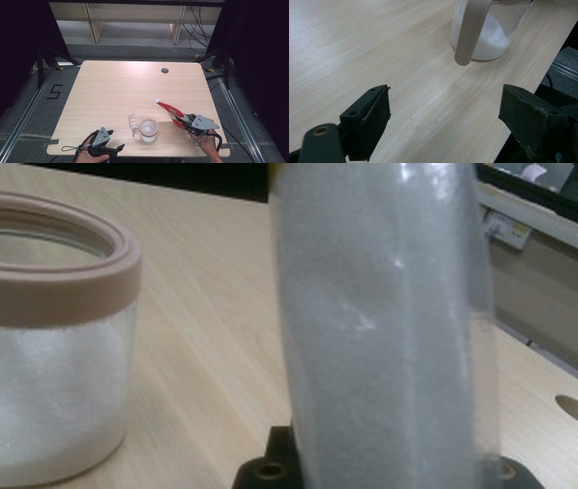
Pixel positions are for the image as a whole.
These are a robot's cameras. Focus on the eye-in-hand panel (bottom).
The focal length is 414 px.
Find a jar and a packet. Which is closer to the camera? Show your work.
Jar: pixel (19, 339), depth ≈ 12.8 cm
Packet: pixel (390, 377), depth ≈ 6.0 cm
Depths: 6.0 < 12.8
Closer to the camera: packet
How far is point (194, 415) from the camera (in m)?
0.229
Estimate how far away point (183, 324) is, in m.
0.304
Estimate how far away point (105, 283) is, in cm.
13.5
